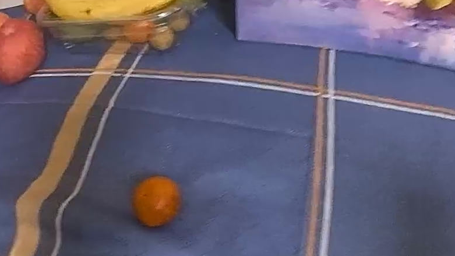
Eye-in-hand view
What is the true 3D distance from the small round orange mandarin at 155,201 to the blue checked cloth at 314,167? Straight line: 4.8 in.
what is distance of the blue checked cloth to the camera Around 10.8 in.
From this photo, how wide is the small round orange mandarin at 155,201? Around 1.4 in, I'd say.
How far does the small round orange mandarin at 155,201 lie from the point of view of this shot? The depth is 9.5 in.
